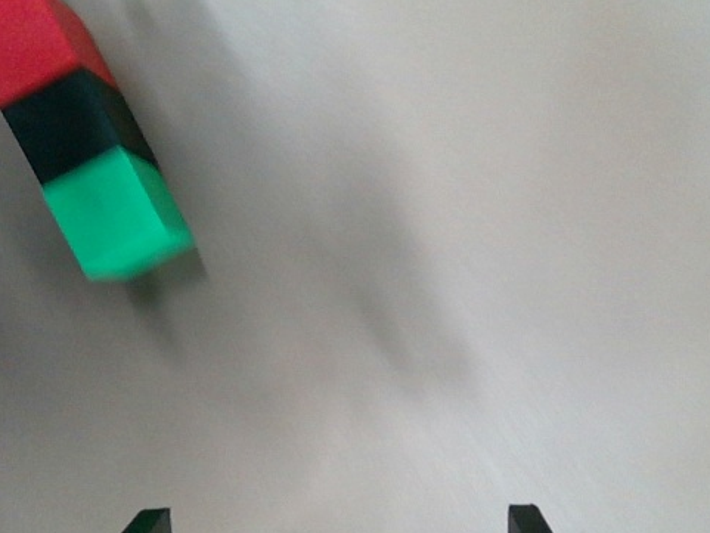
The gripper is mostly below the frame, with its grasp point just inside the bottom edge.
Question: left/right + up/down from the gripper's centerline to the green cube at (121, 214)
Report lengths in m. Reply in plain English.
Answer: Move 0.082 meters left and 0.088 meters up to align with the green cube at (121, 214).

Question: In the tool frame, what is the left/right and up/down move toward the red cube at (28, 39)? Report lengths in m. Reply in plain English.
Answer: Roughly 0.114 meters left and 0.151 meters up.

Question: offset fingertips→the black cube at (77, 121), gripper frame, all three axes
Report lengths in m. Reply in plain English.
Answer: Travel 0.097 meters left, 0.121 meters up and 0.056 meters forward.

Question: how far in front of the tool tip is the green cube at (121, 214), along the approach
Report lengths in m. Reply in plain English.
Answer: Roughly 0.054 meters ahead of the tips.

